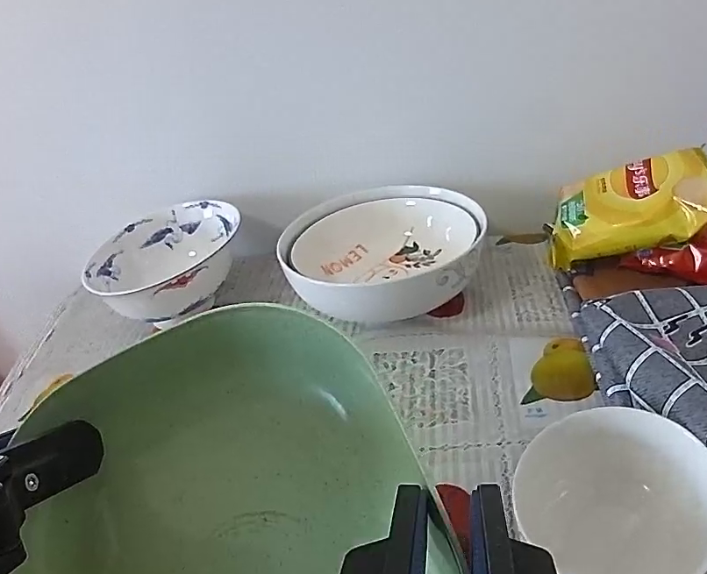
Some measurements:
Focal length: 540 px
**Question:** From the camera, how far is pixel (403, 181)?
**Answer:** 23.7 inches.

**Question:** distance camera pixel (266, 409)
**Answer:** 6.6 inches.

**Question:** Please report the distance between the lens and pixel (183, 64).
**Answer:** 21.8 inches.

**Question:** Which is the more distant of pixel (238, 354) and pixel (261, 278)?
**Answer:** Pixel (261, 278).

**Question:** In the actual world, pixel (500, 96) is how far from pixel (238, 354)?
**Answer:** 18.7 inches.

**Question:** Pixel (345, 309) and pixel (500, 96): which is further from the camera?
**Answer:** Pixel (500, 96).

